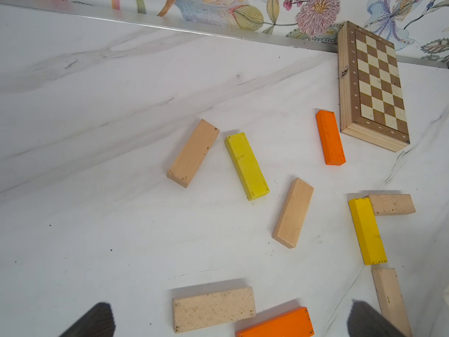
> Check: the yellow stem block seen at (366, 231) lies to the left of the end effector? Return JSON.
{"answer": false}
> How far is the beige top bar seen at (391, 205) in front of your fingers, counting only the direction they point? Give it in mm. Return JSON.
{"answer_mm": 266}
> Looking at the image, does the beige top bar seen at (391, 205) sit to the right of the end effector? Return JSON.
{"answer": true}
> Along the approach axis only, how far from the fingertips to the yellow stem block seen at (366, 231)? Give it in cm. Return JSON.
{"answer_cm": 22.3}
